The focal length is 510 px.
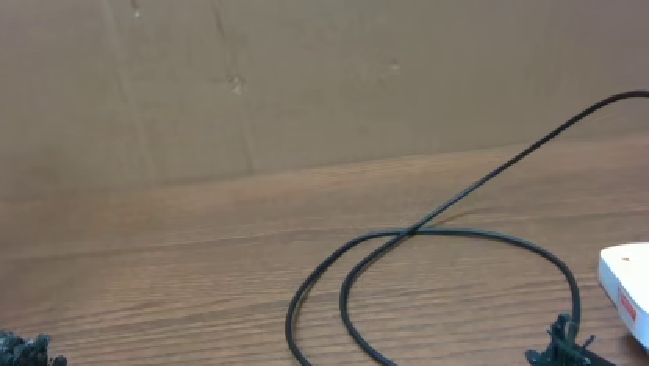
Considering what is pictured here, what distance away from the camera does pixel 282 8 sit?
1.883 feet

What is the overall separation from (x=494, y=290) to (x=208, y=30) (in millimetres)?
423

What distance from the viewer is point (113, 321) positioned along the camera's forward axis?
0.424 metres

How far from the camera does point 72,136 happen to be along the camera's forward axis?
0.667 m

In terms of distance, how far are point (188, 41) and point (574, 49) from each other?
438 millimetres

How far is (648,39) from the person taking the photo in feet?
1.825

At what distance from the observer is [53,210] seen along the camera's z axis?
0.657 metres

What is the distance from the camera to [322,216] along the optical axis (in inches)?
20.86

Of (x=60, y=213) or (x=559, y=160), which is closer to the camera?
(x=559, y=160)

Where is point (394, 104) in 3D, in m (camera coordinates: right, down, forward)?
(0.083, -0.094, 0.610)

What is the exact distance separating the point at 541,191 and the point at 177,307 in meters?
0.360

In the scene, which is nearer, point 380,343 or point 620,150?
point 380,343

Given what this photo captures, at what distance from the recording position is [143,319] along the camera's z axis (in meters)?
0.420

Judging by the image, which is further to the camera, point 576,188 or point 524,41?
point 524,41

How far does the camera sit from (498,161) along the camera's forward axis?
22.76 inches

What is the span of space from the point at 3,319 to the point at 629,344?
1.648ft

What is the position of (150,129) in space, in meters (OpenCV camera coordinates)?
(-0.228, -0.071, 0.652)
